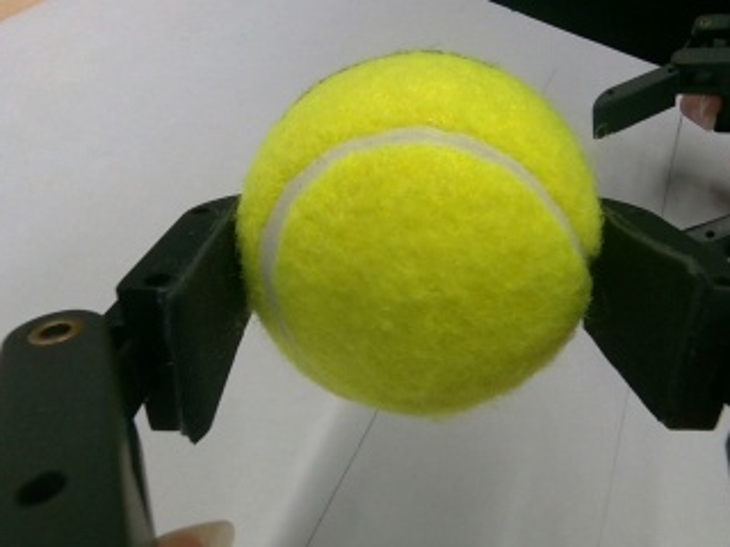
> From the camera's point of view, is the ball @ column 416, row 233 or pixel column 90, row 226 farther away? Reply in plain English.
pixel column 90, row 226
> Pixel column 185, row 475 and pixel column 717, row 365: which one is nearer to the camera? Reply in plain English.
Pixel column 717, row 365.
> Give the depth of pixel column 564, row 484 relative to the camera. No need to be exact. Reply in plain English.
About 18 cm.
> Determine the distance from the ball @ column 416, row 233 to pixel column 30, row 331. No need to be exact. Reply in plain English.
Straight line: 6 cm.
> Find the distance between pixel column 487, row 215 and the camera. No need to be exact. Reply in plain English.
The camera is 7 cm from pixel column 487, row 215.
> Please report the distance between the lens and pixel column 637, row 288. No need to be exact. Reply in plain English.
About 8 cm.
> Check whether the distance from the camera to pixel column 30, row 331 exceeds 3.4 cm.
Yep.
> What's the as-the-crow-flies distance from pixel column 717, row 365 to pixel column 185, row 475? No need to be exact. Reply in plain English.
About 16 cm apart.
